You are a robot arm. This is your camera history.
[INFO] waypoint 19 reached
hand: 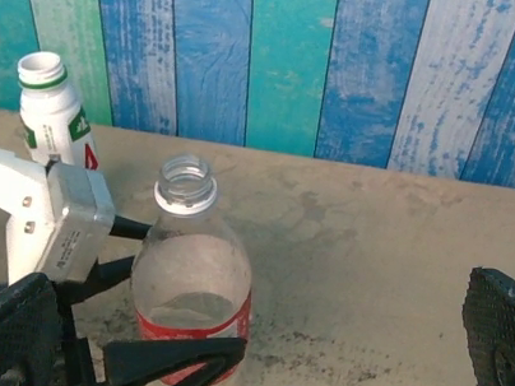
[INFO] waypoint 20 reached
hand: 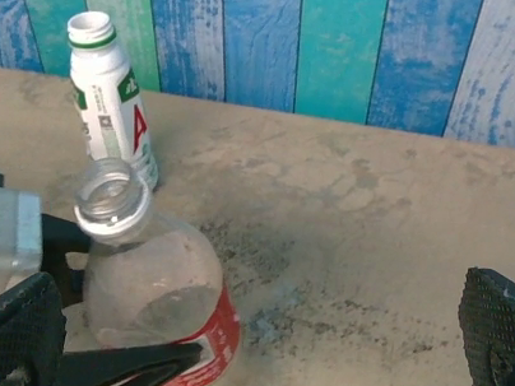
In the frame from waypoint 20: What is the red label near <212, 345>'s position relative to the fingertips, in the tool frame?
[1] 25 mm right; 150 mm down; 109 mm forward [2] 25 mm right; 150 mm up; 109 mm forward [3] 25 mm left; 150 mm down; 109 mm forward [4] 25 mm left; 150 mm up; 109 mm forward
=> 3
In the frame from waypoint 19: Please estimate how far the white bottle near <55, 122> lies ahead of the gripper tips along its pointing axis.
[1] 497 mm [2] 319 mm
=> 2
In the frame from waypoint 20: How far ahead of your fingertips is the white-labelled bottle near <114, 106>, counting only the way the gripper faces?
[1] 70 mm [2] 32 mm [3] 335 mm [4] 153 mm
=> 3
